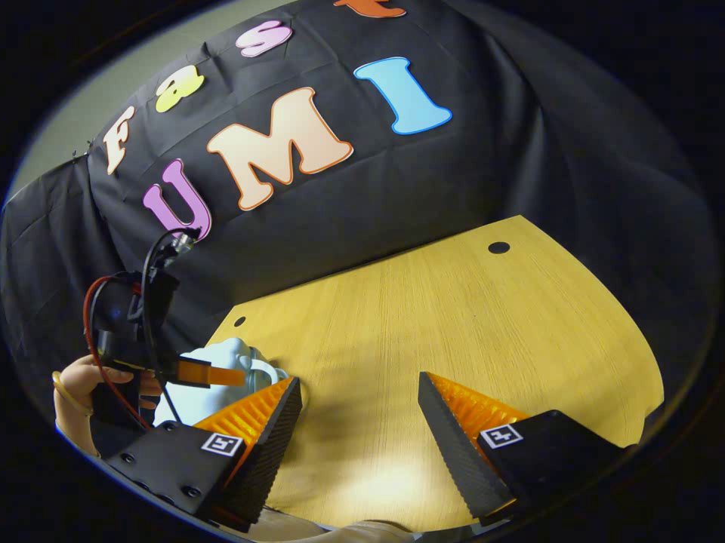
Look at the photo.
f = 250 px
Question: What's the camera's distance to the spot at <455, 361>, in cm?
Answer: 34.7

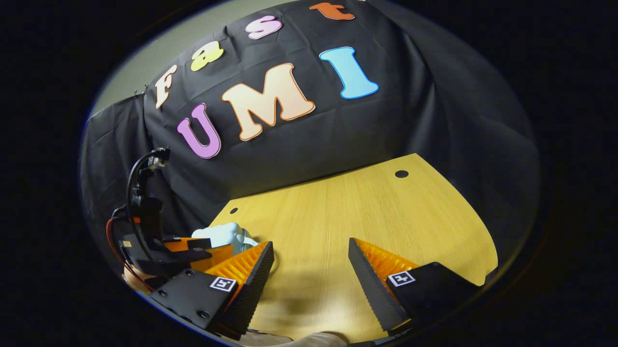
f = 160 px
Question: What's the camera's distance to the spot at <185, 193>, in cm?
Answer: 82.1

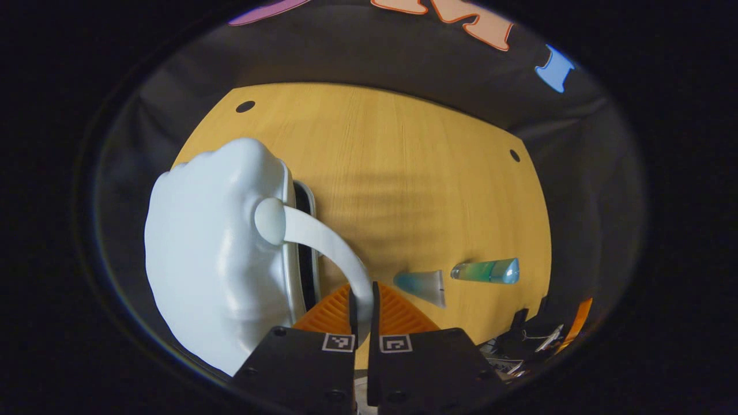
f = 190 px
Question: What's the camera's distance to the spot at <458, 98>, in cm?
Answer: 42.3

